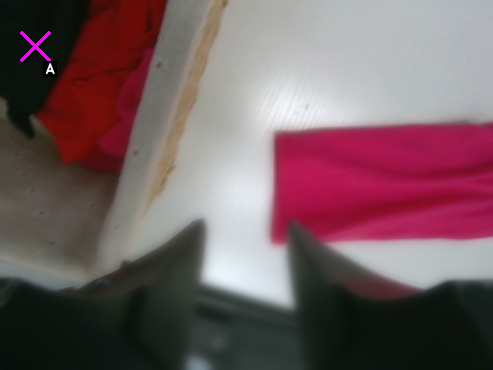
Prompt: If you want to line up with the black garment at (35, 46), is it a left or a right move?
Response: left

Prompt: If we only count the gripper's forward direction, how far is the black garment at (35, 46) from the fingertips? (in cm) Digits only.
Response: 14.6

